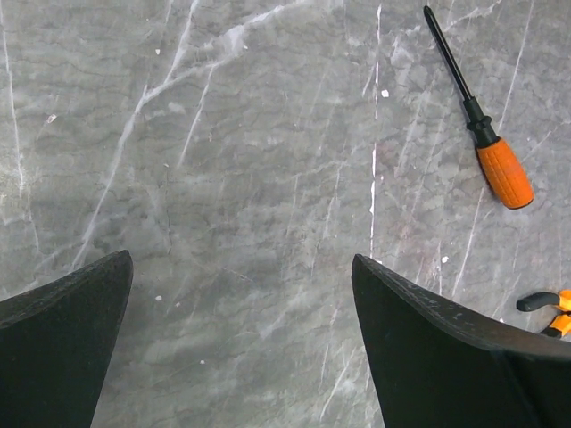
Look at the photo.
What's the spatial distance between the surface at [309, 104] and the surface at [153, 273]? I'd say 13.9cm.
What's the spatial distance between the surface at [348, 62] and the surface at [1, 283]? I'd say 23.7cm.
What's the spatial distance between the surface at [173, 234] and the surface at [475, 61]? I'd say 30.3cm.
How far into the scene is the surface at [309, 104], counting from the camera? Estimated at 24.5cm.
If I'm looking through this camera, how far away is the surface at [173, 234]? Somewhere near 19.7cm.
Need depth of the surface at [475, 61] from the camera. The camera is 34.6cm from the surface at [475, 61].
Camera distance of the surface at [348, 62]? Roughly 26.4cm from the viewpoint.
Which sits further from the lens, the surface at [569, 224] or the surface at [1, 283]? The surface at [569, 224], by depth.
